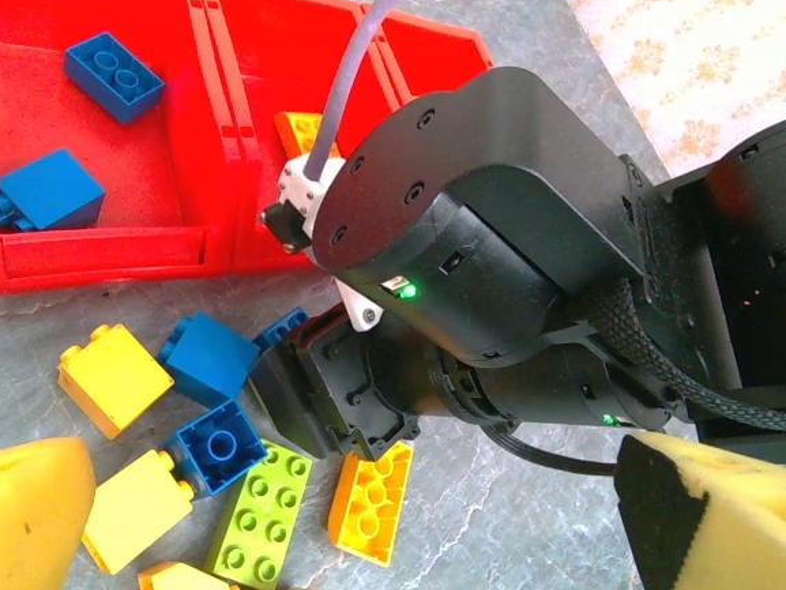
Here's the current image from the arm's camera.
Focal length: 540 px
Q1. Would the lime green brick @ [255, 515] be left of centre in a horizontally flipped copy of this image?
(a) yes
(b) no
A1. b

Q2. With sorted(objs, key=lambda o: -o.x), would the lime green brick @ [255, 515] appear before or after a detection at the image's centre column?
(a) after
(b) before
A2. a

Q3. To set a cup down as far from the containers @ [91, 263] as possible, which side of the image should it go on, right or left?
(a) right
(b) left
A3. a

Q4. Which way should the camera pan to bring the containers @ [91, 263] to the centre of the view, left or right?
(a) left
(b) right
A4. a

